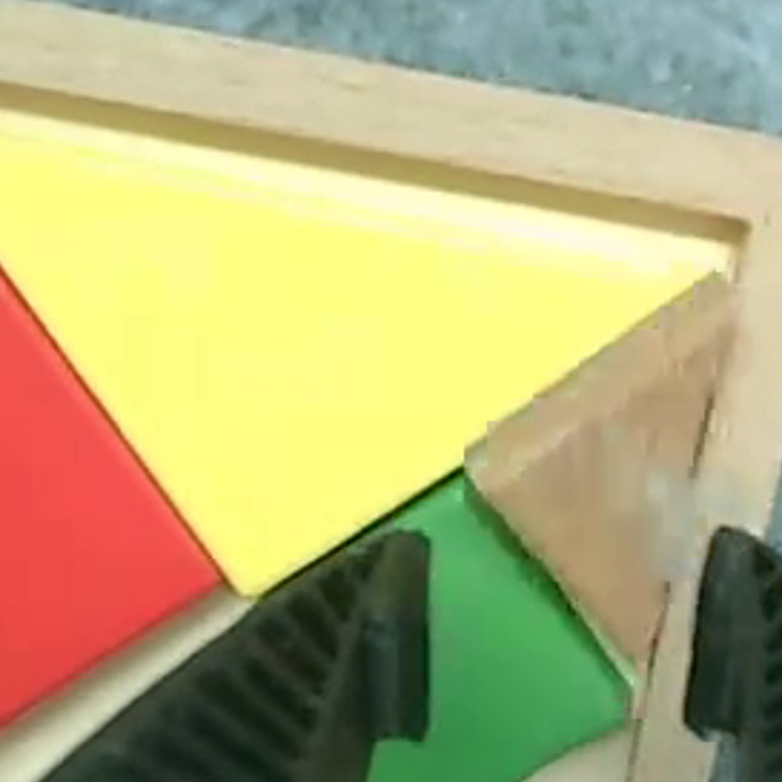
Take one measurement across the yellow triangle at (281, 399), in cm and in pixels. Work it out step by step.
Physical span ~ 5.1 cm
Edge pixels: (247, 594), (321, 173)
Span in pixels = sqrt((321 - 247)**2 + (594 - 173)**2) = 427 px
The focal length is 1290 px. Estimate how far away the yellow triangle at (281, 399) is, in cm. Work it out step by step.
Distance from the camera = focal length * physical span / span in pixels = 1290 * 5.1 / 427 = 15.4 cm
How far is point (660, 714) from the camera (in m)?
0.156
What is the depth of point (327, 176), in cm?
15.0
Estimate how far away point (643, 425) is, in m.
0.147
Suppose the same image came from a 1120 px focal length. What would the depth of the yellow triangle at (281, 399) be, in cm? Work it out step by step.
Distance from the camera = focal length * physical span / span in pixels = 1120 * 5.1 / 427 = 13.4 cm
